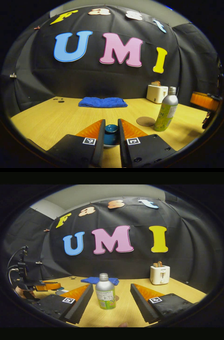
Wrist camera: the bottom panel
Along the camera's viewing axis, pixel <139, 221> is 28 in out.
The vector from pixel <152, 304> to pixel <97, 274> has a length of 32 in.
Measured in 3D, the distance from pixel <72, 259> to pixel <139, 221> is 37 in.
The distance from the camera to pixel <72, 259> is 35 in.
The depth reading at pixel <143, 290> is 4 in.
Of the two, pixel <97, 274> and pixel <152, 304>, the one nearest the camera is pixel <152, 304>.
